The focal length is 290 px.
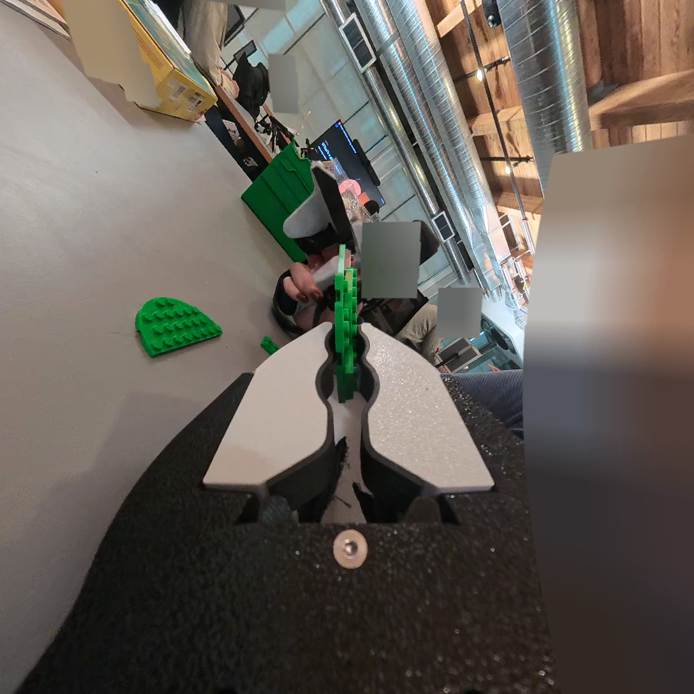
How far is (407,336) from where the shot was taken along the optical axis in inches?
96.22

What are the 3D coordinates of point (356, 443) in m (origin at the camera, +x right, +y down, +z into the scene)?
(0.010, 0.100, 0.301)

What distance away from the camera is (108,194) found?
0.623 feet

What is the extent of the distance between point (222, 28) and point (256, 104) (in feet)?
5.626

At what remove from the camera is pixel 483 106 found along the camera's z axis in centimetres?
421.5

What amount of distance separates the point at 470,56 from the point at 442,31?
0.536 m

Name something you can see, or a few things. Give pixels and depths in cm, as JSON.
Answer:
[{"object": "small green brick", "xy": [268, 343], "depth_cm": 25.0}, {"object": "green Lego plate assembly", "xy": [343, 300], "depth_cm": 12.1}, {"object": "loose half-round green plate", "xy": [176, 326], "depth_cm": 16.5}, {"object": "yellow set box", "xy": [176, 86], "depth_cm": 36.0}, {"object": "green bin", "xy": [278, 199], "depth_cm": 50.4}]

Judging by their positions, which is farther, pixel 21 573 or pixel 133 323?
pixel 133 323

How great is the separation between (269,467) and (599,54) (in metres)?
4.138

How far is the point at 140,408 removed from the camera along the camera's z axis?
0.122 m

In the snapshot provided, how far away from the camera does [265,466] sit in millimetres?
67

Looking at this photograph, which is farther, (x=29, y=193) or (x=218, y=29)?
(x=218, y=29)

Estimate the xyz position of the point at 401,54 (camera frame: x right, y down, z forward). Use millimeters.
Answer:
(783, -4216, 4190)

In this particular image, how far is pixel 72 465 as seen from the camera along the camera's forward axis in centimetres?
9.2

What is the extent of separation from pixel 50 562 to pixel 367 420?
0.090 metres

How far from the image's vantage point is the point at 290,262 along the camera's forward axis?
0.538m

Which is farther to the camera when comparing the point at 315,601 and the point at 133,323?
the point at 133,323

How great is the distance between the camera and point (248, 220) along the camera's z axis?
0.454m
